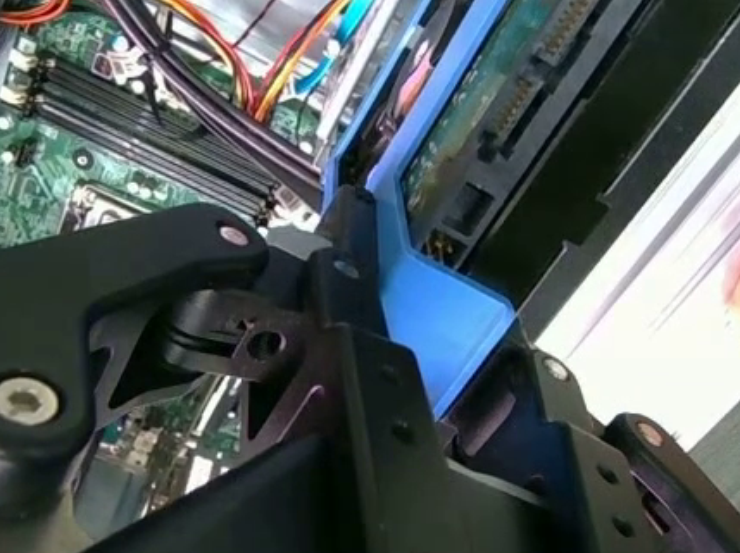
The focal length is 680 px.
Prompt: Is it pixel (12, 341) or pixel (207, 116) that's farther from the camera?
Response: Pixel (207, 116)

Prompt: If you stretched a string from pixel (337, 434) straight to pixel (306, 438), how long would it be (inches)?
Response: Approx. 0.2 inches

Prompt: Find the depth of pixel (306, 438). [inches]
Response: Approx. 3.4 inches

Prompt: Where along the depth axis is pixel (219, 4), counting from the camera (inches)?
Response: Approx. 14.0 inches

